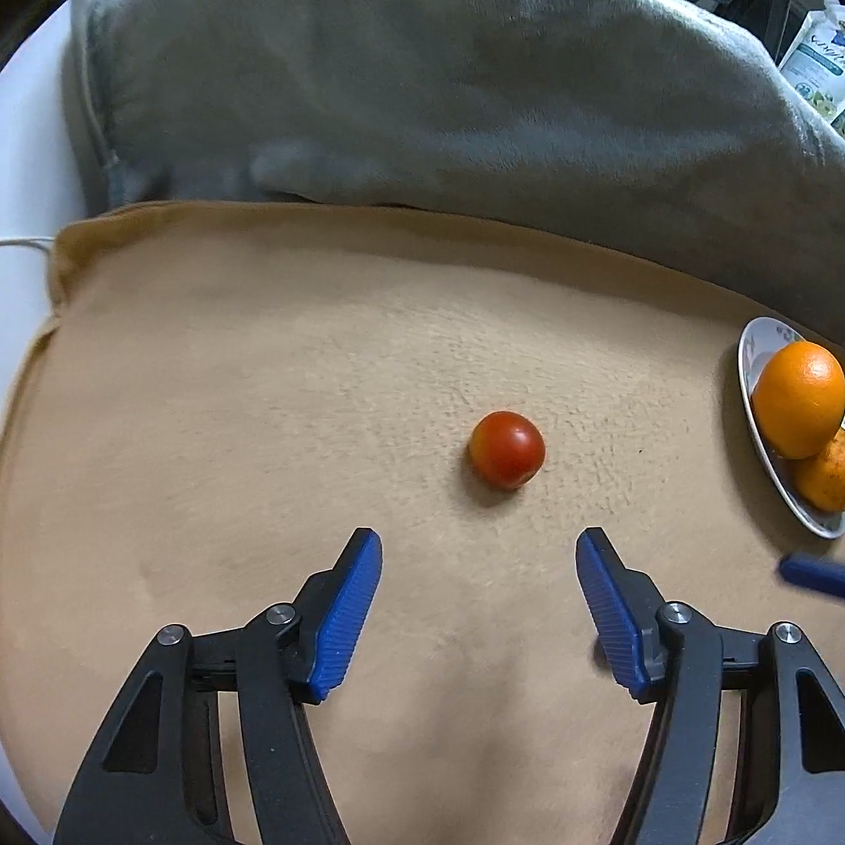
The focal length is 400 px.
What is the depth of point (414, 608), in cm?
15.2
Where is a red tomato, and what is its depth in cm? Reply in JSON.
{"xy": [506, 449], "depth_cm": 16.2}
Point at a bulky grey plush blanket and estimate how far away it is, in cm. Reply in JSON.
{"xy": [488, 111], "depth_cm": 14.9}
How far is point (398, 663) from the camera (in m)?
0.141
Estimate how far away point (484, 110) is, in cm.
14.8
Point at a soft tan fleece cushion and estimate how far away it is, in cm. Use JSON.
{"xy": [228, 403], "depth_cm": 16.2}
